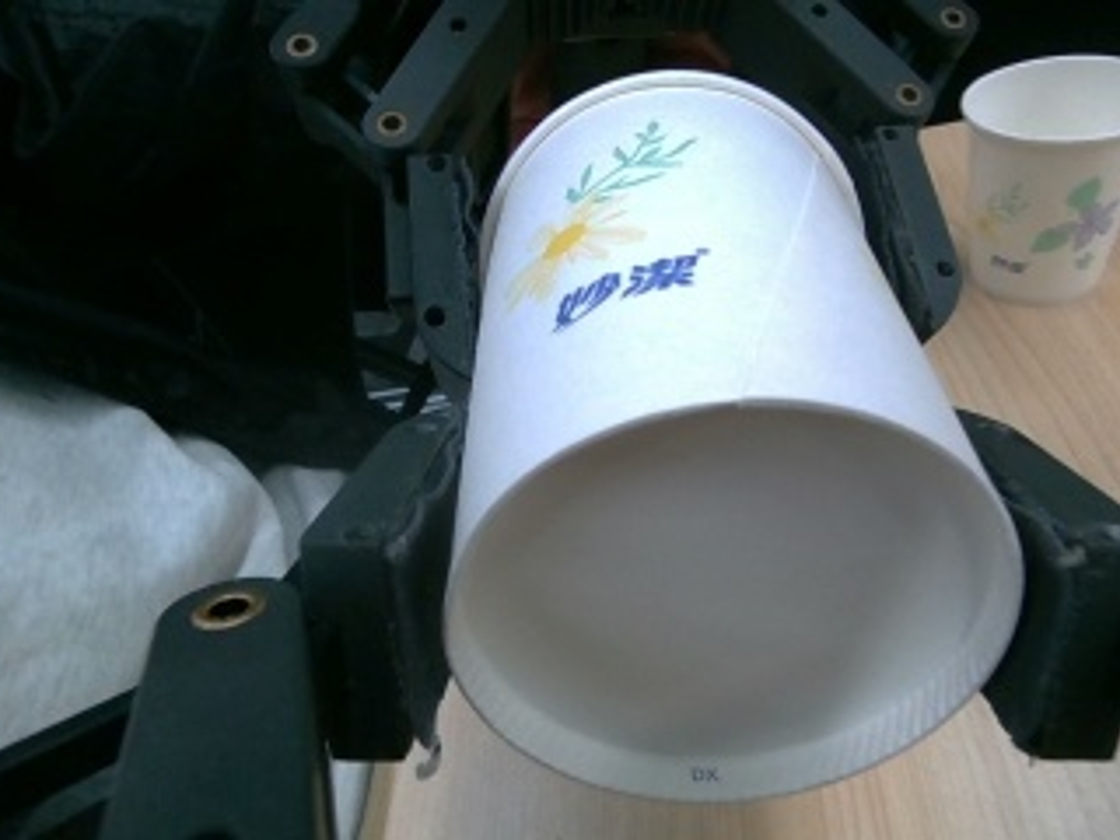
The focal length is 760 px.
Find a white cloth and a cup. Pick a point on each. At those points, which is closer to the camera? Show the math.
White cloth: at (75, 516), depth ≈ 25.1 cm
Cup: at (1069, 113), depth ≈ 30.5 cm
Comparison: 25.1 < 30.5
Closer: white cloth
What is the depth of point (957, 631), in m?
0.072
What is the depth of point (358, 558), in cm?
6.5
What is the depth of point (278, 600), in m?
0.065
